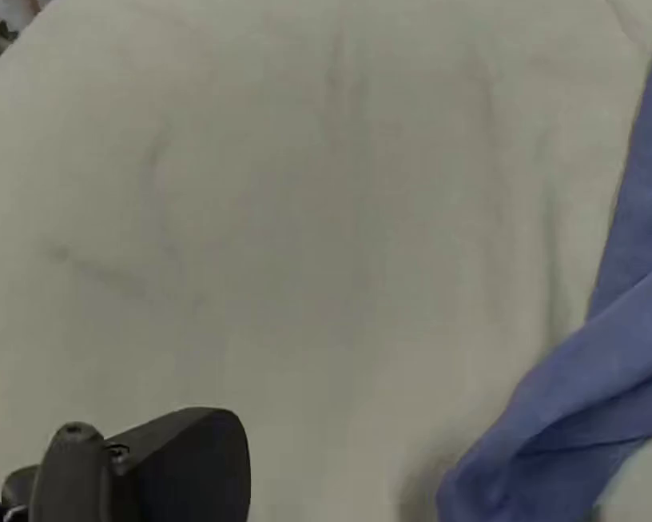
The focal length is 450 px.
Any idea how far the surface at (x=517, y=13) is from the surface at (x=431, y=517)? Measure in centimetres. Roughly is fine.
roughly 30 cm

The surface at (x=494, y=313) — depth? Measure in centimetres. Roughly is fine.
roughly 17 cm

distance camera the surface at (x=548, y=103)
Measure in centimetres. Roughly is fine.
roughly 21 cm

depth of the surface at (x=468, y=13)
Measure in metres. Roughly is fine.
roughly 0.27 m

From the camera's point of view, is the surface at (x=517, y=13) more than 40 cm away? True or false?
false

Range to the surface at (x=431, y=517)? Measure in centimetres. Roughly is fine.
roughly 15 cm

